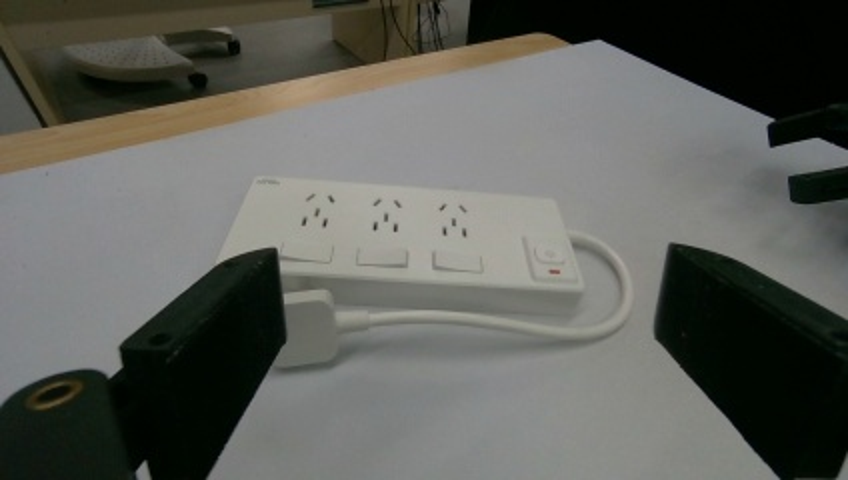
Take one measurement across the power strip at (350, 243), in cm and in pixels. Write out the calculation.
Actual size ≈ 21.0 cm
Endpoints: (228, 234), (575, 260)
Apparent size = √((575 − 228)² + (260 − 234)²) = 348 px
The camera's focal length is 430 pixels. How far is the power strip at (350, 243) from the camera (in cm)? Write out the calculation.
Distance = focal length × actual size ÷ apparent size = 430 × 21.0 ÷ 348 = 25.9 cm
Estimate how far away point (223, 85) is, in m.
1.717
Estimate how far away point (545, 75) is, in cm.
53.6
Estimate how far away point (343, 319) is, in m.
0.221
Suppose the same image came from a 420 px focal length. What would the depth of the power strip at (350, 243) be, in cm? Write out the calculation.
Distance = focal length × actual size ÷ apparent size = 420 × 21.0 ÷ 348 = 25.3 cm
